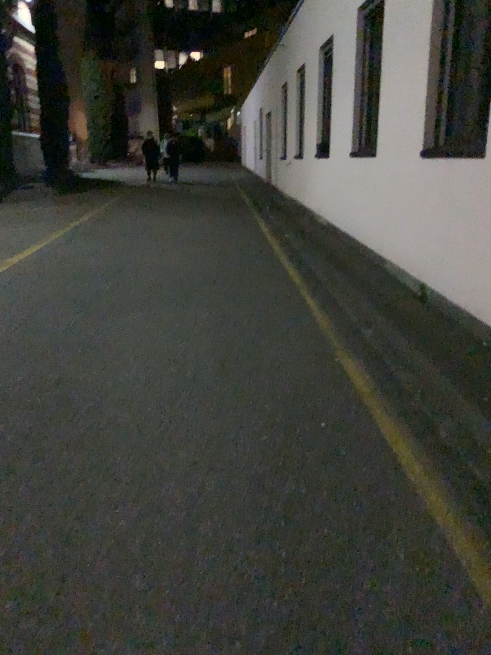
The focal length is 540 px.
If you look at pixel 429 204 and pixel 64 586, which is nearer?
pixel 64 586

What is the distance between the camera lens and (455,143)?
14.7 ft

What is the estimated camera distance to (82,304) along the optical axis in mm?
4699

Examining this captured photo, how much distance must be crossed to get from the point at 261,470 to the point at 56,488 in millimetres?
872

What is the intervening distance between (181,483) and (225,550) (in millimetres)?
437

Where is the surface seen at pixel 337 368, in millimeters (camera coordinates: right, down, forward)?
(610, 315, 3545)

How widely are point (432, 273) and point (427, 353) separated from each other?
1.03 metres

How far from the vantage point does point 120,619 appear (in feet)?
5.39

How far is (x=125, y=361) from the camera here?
358 centimetres

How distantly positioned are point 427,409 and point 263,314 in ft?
6.12

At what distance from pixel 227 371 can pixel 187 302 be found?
152 centimetres

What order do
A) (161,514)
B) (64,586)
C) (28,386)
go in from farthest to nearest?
(28,386) > (161,514) > (64,586)

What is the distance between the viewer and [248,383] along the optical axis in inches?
129

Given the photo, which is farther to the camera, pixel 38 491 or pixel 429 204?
pixel 429 204

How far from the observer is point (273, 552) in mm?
1921

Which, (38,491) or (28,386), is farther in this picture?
(28,386)

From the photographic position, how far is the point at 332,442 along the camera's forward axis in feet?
8.71

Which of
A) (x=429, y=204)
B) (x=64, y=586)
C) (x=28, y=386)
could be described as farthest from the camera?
(x=429, y=204)

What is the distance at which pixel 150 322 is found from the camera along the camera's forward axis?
4.31 m

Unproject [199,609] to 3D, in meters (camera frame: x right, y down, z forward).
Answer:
(-0.14, 0.90, 1.69)

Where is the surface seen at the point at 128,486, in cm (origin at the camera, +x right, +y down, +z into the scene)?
(-49, 70, 228)

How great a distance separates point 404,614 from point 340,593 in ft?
0.66

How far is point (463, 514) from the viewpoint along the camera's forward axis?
215cm
